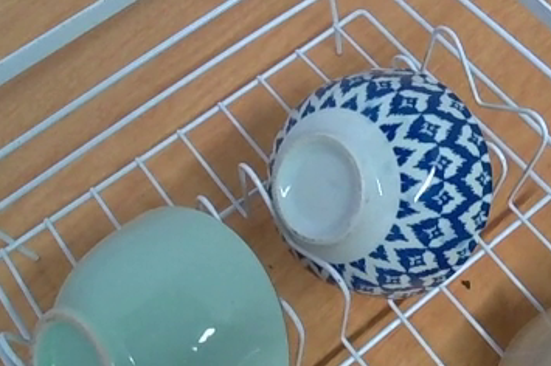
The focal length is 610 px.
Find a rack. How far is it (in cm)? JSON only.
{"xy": [13, 248], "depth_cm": 35.8}
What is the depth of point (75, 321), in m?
0.23
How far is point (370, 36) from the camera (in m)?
0.41
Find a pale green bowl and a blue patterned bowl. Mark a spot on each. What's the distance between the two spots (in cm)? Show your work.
Pale green bowl: pixel (160, 348), depth ≈ 23.1 cm
Blue patterned bowl: pixel (381, 182), depth ≈ 25.5 cm
Difference across the image ≈ 10.7 cm
Depth difference = 25.5 − 23.1 = 2.4 cm
Total distance = √(difference across the image² + depth difference²) = √(10.7² + 2.4²) = 11.0 cm
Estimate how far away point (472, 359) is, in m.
0.33
